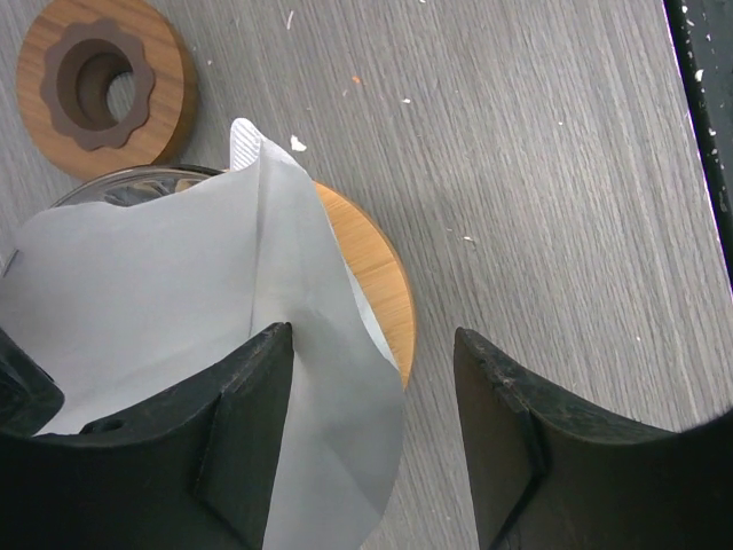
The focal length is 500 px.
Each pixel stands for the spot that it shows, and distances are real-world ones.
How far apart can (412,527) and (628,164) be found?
228 mm

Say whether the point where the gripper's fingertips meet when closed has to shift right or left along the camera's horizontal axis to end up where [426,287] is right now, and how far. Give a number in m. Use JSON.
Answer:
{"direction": "right", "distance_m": 0.031}

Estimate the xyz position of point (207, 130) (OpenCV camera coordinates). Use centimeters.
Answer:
(-8.9, -8.1, 28.0)

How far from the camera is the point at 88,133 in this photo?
0.265m

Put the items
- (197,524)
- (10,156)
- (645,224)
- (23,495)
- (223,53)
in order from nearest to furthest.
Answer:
(23,495), (197,524), (645,224), (223,53), (10,156)

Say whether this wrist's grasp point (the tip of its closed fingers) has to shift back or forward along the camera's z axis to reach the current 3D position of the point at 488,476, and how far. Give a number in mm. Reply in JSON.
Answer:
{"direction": "back", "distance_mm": 50}

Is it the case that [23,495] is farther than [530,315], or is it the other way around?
[530,315]

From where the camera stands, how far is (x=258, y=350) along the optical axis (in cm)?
11.8

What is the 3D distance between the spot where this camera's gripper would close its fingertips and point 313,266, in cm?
3.2

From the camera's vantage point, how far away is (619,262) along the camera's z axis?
24.4 centimetres

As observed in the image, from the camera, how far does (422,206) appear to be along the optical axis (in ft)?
0.855

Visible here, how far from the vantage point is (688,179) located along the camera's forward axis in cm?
23.3

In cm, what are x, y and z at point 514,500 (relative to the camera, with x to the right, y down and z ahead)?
(2.5, 3.7, 8.1)

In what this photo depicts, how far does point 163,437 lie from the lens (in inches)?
2.49

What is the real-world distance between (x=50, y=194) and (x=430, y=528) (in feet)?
0.986

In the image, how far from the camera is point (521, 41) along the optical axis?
0.794 feet

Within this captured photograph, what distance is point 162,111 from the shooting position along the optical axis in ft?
0.840

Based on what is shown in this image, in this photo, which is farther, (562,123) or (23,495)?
(562,123)

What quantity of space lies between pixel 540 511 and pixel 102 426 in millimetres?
65

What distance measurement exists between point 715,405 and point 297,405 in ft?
0.700

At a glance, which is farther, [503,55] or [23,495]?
[503,55]

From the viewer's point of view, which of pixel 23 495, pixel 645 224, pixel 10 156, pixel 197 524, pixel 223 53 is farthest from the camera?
pixel 10 156

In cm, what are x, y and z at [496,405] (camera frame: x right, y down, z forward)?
(2.5, 2.5, 9.3)

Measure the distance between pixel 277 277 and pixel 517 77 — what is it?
0.164 metres

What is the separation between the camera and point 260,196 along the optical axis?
16.5 centimetres

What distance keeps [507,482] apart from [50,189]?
12.61 inches

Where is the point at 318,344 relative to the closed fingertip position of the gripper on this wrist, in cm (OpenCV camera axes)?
(-1.7, 0.4, 1.6)
